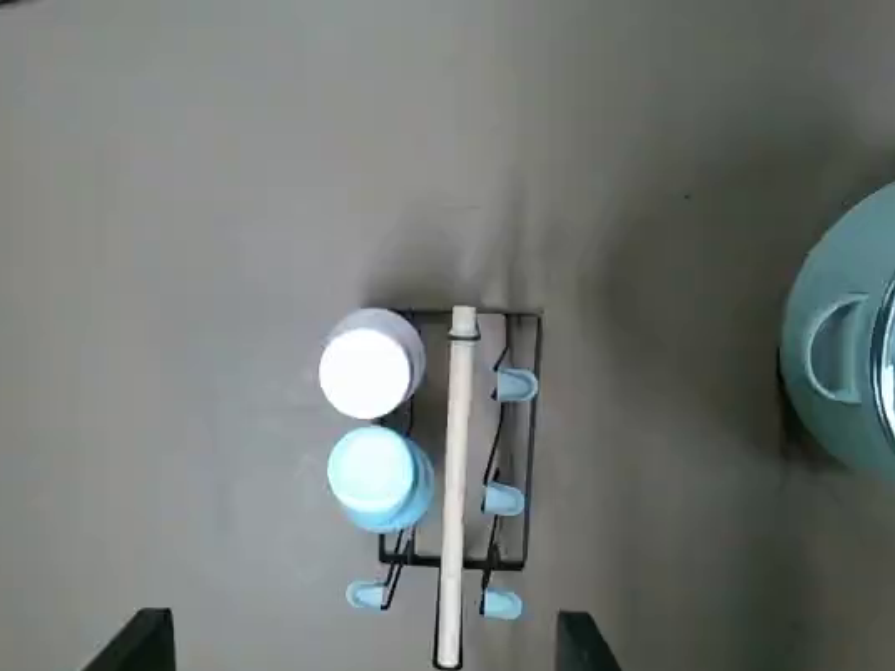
**Question:** Can you confirm the jaws are lined up with the white cup seen at (373,366) to within 3 centimeters? (yes/no)
**Answer:** no

**Question:** how far do the fingers have to go forward to get to the light blue cup seen at (379,474)
**Answer:** ~26.3 centimeters

**Question:** With 40 centimeters more along my pointing direction, would I still be short of the white cup seen at (373,366)? (yes/no)
**Answer:** no

**Question:** Is the robot's tool lined up with the light blue cup seen at (379,474), allowing 1.7 centimeters of error? (yes/no)
**Answer:** no

